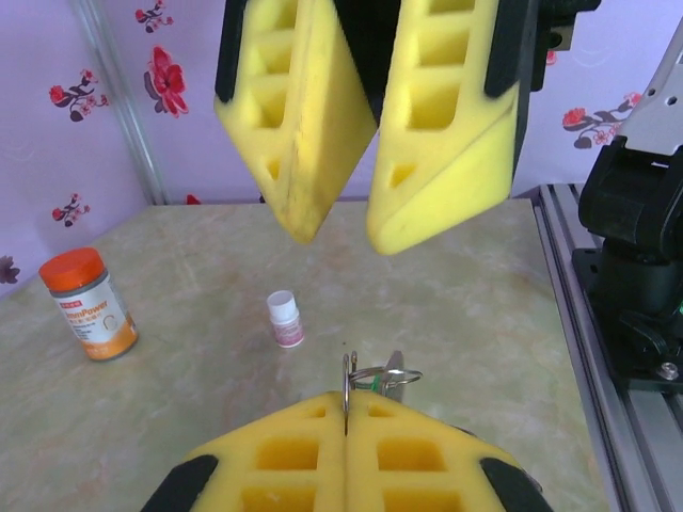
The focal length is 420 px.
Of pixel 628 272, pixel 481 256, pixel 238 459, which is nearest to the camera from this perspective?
pixel 238 459

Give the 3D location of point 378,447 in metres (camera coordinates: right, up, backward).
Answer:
(0.006, -0.032, -0.069)

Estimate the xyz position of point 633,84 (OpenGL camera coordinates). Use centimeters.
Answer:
(39.7, 23.3, -56.5)

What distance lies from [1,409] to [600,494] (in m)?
0.496

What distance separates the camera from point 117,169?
0.791m

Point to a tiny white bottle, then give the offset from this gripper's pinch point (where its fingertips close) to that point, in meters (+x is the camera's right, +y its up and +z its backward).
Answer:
(284, 317), offset (-0.055, -0.028, -0.298)

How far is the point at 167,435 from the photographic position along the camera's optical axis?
33.7cm

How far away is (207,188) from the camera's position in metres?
0.851

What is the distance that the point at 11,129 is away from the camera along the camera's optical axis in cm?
61.1

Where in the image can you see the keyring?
(349, 374)

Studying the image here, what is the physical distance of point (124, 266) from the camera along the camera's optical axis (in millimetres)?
617

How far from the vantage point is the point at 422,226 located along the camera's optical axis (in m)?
0.091

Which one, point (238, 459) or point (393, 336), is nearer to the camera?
point (238, 459)

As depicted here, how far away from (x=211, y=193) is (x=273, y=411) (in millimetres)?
606

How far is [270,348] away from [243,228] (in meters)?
0.306

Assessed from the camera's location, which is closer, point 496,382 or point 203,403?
point 496,382

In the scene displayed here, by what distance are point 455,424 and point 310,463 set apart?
0.888ft

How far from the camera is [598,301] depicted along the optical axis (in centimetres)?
38.5

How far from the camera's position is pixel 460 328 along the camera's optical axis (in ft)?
1.320
